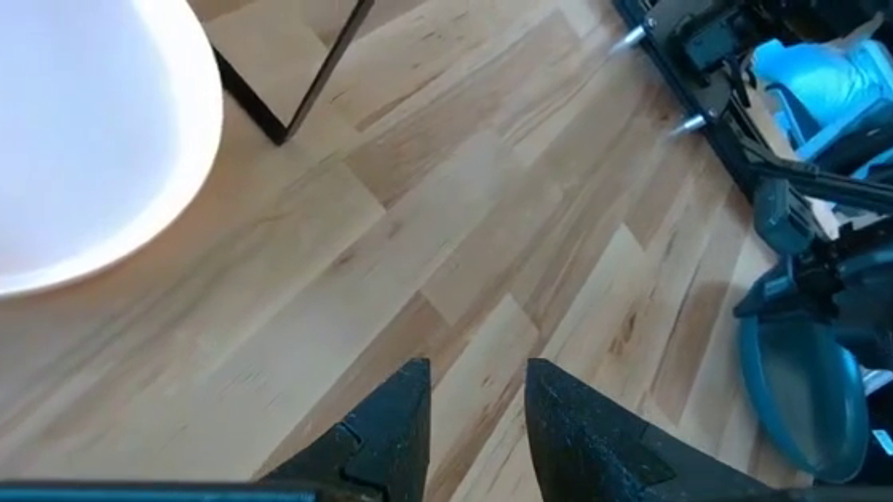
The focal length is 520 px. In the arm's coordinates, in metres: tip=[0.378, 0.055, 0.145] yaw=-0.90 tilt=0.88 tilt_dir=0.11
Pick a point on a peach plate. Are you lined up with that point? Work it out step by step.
Peach plate: at (53, 144)
Spot straight below the gripper: (274, 438)
Error right in the picture ≈ -0.107 m
Error up in the picture ≈ 0.112 m
Picture right, in the arm's axes = (cos(yaw), sin(yaw)) = (cos(-0.90), sin(-0.90)) = (0.622, -0.783)
Picture up, in the arm's axes = (-sin(yaw), cos(yaw)) = (0.783, 0.622)
Move = error right · picture right + error up · picture up = -0.107 · (0.622, -0.783) + 0.112 · (0.783, 0.622) = (0.021, 0.153) m
Goal = tip + move = (0.378, 0.055) + (0.021, 0.153) = (0.399, 0.208) m
Length of the move = √(0.021² + 0.153²) = 0.154 m
Lined up (within 0.02 m)? 0.154 ≥ 0.02, so no
